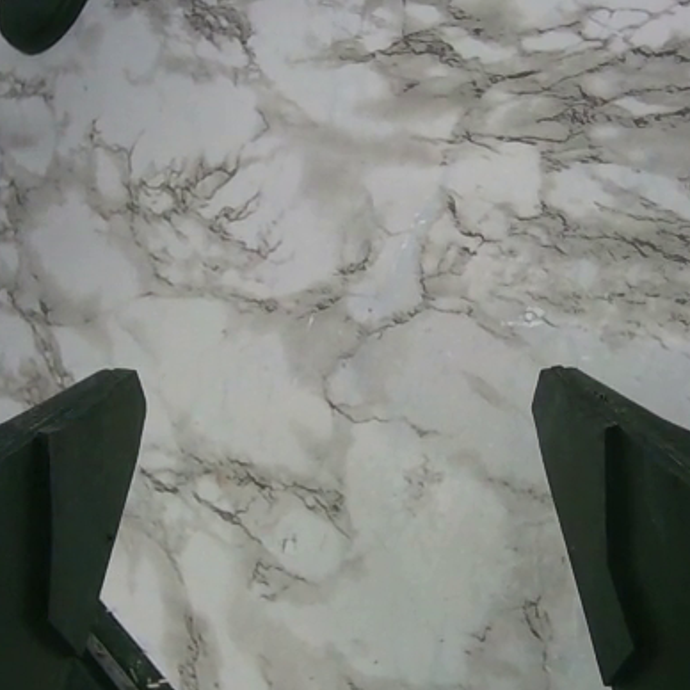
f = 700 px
The lateral correction needed for the marble @ column 383, row 141 is to the right.
The marble @ column 383, row 141 is at a depth of 31.1 centimeters.
